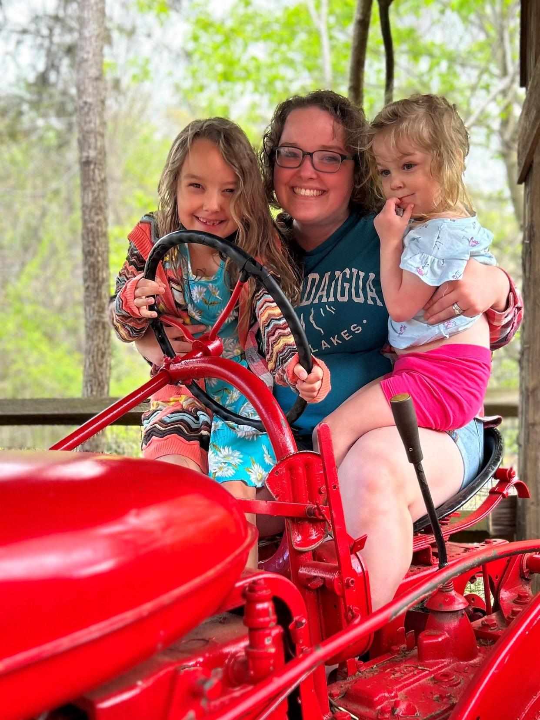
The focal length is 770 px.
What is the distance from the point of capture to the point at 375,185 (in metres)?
2.24

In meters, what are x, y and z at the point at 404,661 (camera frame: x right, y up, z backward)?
(0.30, -0.68, -1.73)

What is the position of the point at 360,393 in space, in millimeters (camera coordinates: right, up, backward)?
(229, -84, -1932)

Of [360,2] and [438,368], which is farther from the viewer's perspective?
[360,2]

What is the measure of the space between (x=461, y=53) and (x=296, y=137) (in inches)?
376

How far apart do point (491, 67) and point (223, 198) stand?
9.84 metres

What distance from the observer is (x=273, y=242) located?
206cm

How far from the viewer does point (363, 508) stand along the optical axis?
1668 millimetres

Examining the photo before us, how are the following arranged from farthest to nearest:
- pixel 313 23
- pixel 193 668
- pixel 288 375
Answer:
pixel 313 23, pixel 288 375, pixel 193 668

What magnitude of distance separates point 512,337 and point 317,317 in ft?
1.92

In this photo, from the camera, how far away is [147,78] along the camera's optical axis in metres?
11.8

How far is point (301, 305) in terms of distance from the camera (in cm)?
217

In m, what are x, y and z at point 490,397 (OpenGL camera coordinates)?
(1.37, -0.23, -4.75)

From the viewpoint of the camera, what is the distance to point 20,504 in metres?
0.91

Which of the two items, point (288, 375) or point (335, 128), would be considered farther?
point (335, 128)

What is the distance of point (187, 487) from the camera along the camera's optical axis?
104cm

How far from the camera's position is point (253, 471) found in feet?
6.22

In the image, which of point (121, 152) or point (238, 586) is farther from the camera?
point (121, 152)

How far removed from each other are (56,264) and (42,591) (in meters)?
13.4

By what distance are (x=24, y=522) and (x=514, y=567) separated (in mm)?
1582

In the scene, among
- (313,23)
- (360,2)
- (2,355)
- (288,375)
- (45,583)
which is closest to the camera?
(45,583)

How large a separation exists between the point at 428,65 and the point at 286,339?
1041 centimetres

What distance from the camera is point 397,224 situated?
2021 mm
